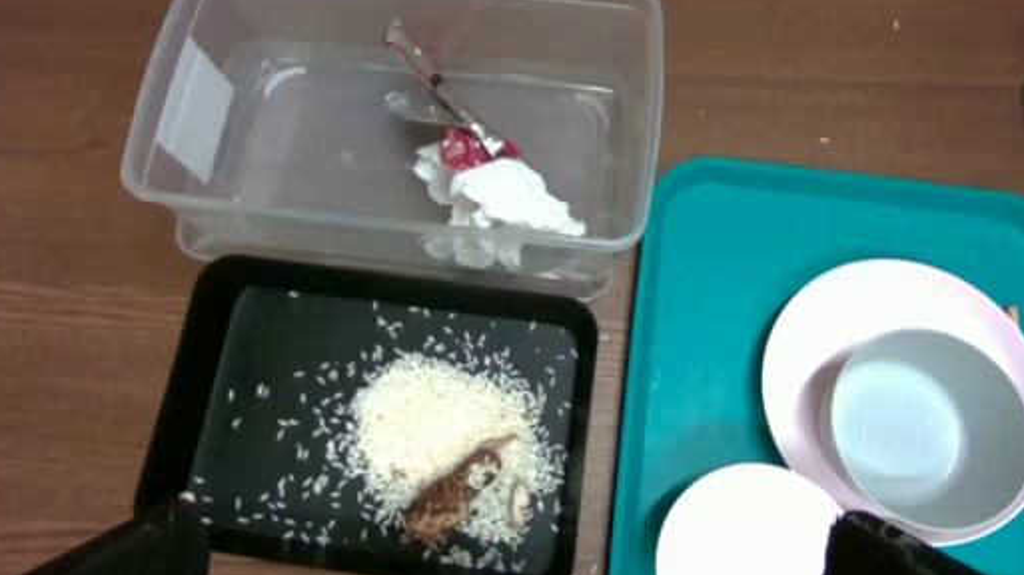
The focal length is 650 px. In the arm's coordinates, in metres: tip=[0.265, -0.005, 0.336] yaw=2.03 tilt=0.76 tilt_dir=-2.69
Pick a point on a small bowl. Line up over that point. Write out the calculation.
Small bowl: at (931, 424)
Going straight down, the gripper lands at: (514, 514)
Offset right in the picture ≈ 0.274 m
Offset up in the picture ≈ 0.058 m
Picture right, in the arm's axes = (cos(yaw), sin(yaw)) = (cos(2.03), sin(2.03)) = (-0.443, 0.896)
Picture up, in the arm's axes = (-sin(yaw), cos(yaw)) = (-0.896, -0.443)
Move = offset right × picture right + offset up × picture up = 0.274 × (-0.443, 0.896) + 0.058 × (-0.896, -0.443) = (-0.173, 0.220) m
New position = tip + move = (0.265, -0.005) + (-0.173, 0.220) = (0.092, 0.215) m
Distance to move = √((-0.173)² + 0.220²) = 0.280 m
Lined up already (within 0.02 m)? 0.280 ≥ 0.02, so no
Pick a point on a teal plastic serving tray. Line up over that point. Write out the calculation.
Teal plastic serving tray: at (759, 224)
Going straight down, the gripper lands at: (514, 514)
Offset right in the picture ≈ 0.177 m
Offset up in the picture ≈ 0.202 m
Picture right, in the arm's axes = (cos(yaw), sin(yaw)) = (cos(2.03), sin(2.03)) = (-0.443, 0.896)
Picture up, in the arm's axes = (-sin(yaw), cos(yaw)) = (-0.896, -0.443)
Move = offset right × picture right + offset up × picture up = 0.177 × (-0.443, 0.896) + 0.202 × (-0.896, -0.443) = (-0.259, 0.069) m
New position = tip + move = (0.265, -0.005) + (-0.259, 0.069) = (0.006, 0.064) m
Distance to move = √((-0.259)² + 0.069²) = 0.268 m
Lined up already (within 0.02 m)? 0.268 ≥ 0.02, so no
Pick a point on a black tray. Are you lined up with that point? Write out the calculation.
Black tray: at (212, 458)
Going straight down, the gripper lands at: (514, 514)
Offset right in the picture ≈ -0.203 m
Offset up in the picture ≈ 0.034 m
Picture right, in the arm's axes = (cos(yaw), sin(yaw)) = (cos(2.03), sin(2.03)) = (-0.443, 0.896)
Picture up, in the arm's axes = (-sin(yaw), cos(yaw)) = (-0.896, -0.443)
Move = offset right × picture right + offset up × picture up = -0.203 × (-0.443, 0.896) + 0.034 × (-0.896, -0.443) = (0.059, -0.197) m
New position = tip + move = (0.265, -0.005) + (0.059, -0.197) = (0.324, -0.202) m
Distance to move = √(0.059² + (-0.197)²) = 0.206 m
Lined up (within 0.02 m)? 0.206 ≥ 0.02, so no
